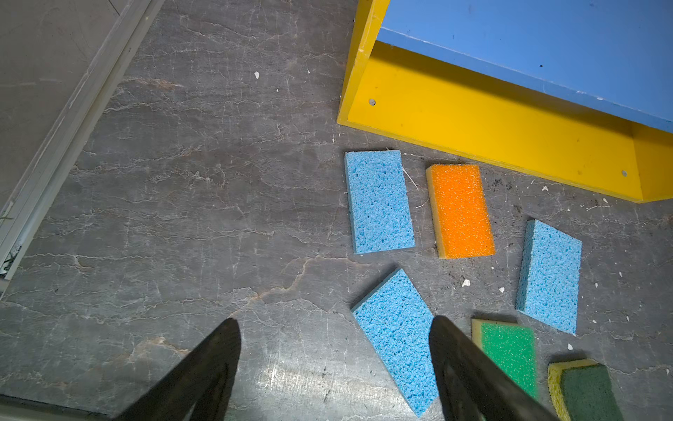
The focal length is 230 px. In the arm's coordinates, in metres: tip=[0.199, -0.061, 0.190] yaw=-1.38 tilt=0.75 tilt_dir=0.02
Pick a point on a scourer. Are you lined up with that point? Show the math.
Scourer: at (461, 221)
Going straight down, the gripper lands at: (308, 293)
Error right in the image ≈ 0.191 m
Error up in the image ≈ 0.078 m
Image right, in the arm's axes = (cos(yaw), sin(yaw)) = (cos(-1.38), sin(-1.38)) = (0.190, -0.982)
Image up, in the arm's axes = (-sin(yaw), cos(yaw)) = (0.982, 0.190)
Move = error right × image right + error up × image up = 0.191 × (0.190, -0.982) + 0.078 × (0.982, 0.190) = (0.113, -0.173) m
Target = tip + move = (0.199, -0.061) + (0.113, -0.173) = (0.312, -0.234) m
Distance to move = √(0.113² + (-0.173)²) = 0.207 m
Lined up (within 0.02 m)? 0.207 ≥ 0.02, so no
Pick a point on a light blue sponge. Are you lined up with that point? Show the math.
Light blue sponge: at (552, 252)
Going straight down, the gripper lands at: (308, 293)
Error right in the image ≈ 0.328 m
Error up in the image ≈ 0.044 m
Image right, in the arm's axes = (cos(yaw), sin(yaw)) = (cos(-1.38), sin(-1.38)) = (0.190, -0.982)
Image up, in the arm's axes = (-sin(yaw), cos(yaw)) = (0.982, 0.190)
Move = error right × image right + error up × image up = 0.328 × (0.190, -0.982) + 0.044 × (0.982, 0.190) = (0.106, -0.314) m
Target = tip + move = (0.199, -0.061) + (0.106, -0.314) = (0.305, -0.375) m
Distance to move = √(0.106² + (-0.314)²) = 0.331 m
Lined up (within 0.02 m)? 0.331 ≥ 0.02, so no
